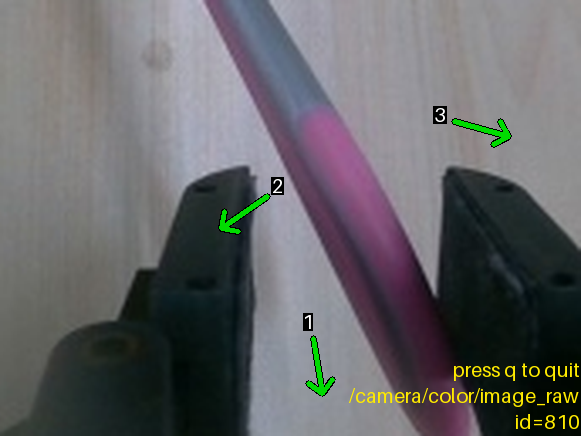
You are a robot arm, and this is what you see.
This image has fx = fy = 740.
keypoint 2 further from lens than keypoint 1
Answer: No
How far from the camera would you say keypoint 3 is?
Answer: ~173 millimeters
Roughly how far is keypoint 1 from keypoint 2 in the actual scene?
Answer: ~77 millimeters
